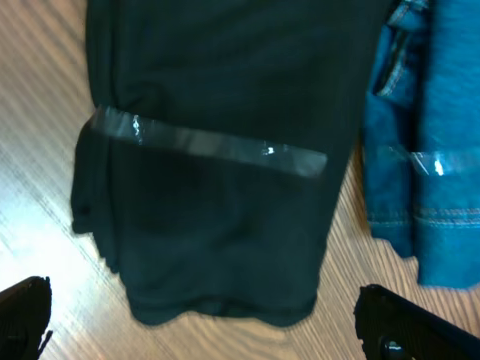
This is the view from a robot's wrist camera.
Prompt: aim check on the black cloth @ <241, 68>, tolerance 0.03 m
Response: no

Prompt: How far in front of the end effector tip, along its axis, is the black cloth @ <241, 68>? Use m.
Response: approx. 0.100 m

